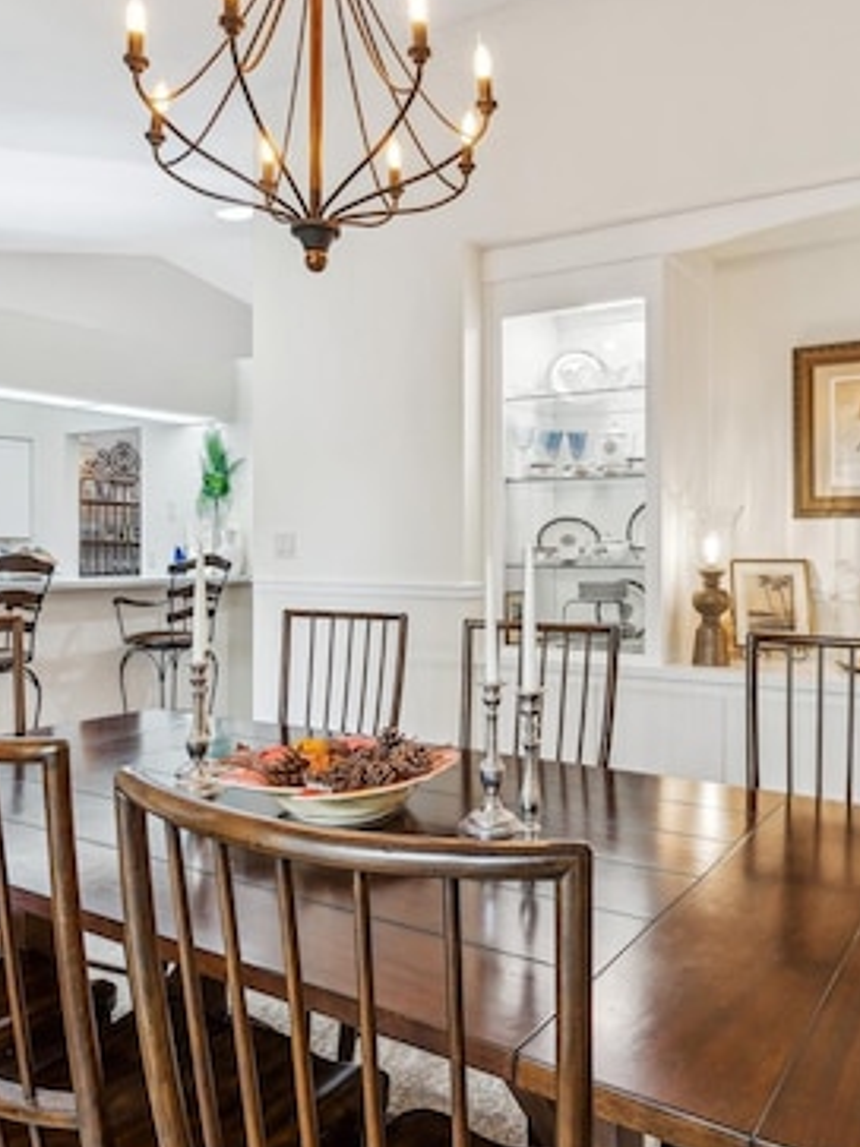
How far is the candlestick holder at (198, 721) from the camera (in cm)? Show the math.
Edge pixels: (200, 657), (197, 788)
Physical size ≈ 24.8 cm
Size in the image = √((200 − 197)² + (788 − 657)²) = 131 px
Focal length ≈ 990 px
Distance from the camera = focal length × physical size ÷ size in the image = 990 × 24.8 ÷ 131 = 187.4 cm
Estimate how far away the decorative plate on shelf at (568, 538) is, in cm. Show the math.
Edge pixels: (532, 545), (599, 530)
Physical size ≈ 25.2 cm
Size in the image = √((599 − 532)² + (545 − 530)²) = 69 px
Distance from the camera = focal length × physical size ÷ size in the image = 990 × 25.2 ÷ 69 = 361.6 cm
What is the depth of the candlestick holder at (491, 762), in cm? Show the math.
Edge pixels: (486, 679), (511, 839)
Physical size ≈ 26.9 cm
Size in the image = √((511 − 486)² + (839 − 679)²) = 162 px
Distance from the camera = focal length × physical size ÷ size in the image = 990 × 26.9 ÷ 162 = 164.4 cm
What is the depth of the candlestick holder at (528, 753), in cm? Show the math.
Edge pixels: (530, 689), (528, 832)
Physical size ≈ 24.8 cm
Size in the image = √((530 − 528)² + (832 − 689)²) = 143 px
Distance from the camera = focal length × physical size ÷ size in the image = 990 × 24.8 ÷ 143 = 171.7 cm
